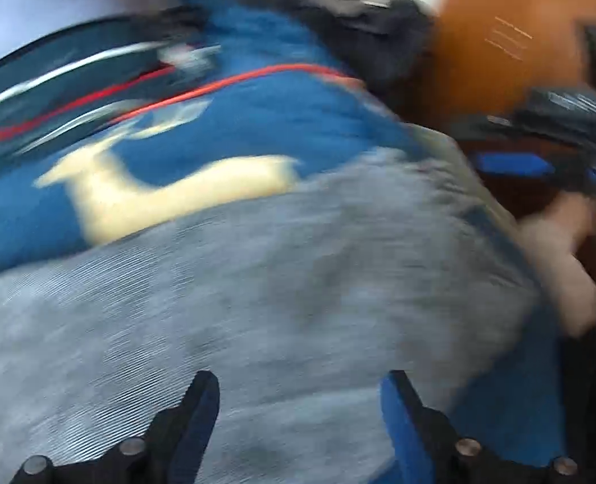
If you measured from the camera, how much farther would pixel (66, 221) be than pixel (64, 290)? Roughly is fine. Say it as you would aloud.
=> three centimetres
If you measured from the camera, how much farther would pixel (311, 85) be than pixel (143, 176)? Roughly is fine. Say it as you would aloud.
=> ten centimetres
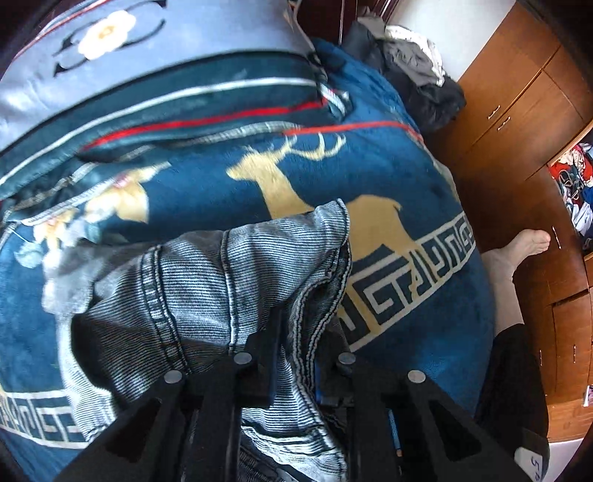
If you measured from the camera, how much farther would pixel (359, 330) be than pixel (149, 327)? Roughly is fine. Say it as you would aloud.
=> eight centimetres
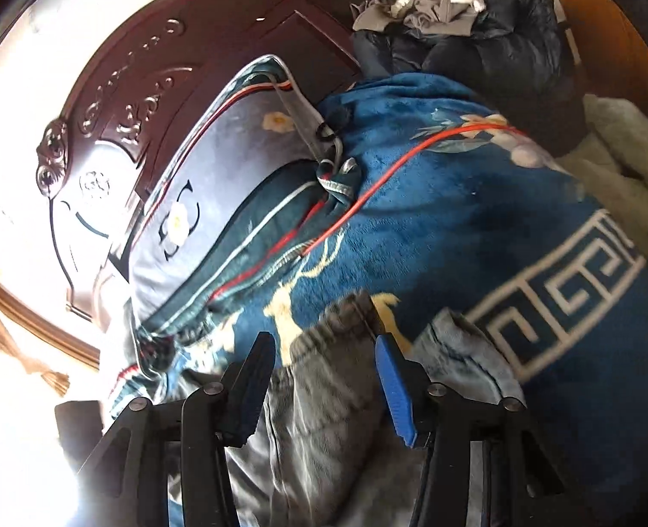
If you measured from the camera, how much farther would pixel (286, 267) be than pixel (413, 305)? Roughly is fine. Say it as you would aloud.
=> fifteen centimetres
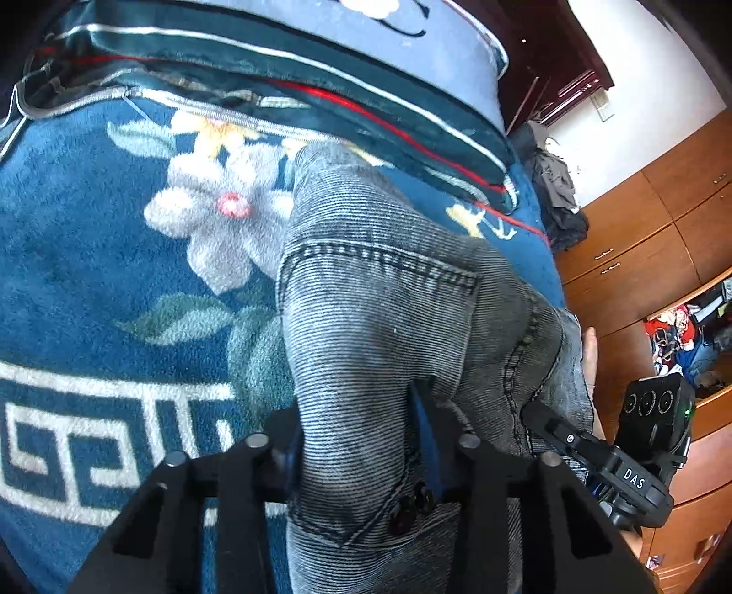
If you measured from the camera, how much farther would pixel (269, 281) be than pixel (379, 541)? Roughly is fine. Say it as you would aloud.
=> seven centimetres
